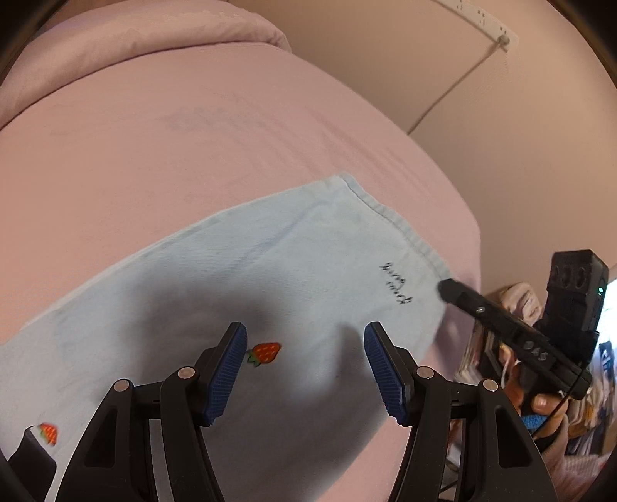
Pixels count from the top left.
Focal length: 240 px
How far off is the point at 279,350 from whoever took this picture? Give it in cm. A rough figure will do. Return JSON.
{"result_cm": 14}
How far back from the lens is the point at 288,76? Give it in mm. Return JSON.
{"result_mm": 319}
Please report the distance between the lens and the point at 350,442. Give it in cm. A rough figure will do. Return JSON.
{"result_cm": 13}
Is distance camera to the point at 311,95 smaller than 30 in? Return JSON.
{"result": true}
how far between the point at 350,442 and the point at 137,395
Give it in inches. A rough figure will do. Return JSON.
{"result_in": 6}
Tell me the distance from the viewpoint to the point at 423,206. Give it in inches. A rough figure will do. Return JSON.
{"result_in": 12}
